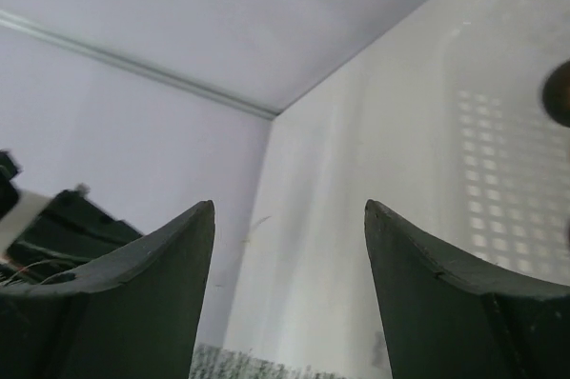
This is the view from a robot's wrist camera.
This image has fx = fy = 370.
**Question:** How much more forward travel do the fingers need to be level with the brown bauble at (568,86)? Use centimeters.
**Answer:** Estimated 10.6 centimeters.

**Question:** Is the gripper to the left of the brown bauble at (568,86) in the image?
**Answer:** Yes

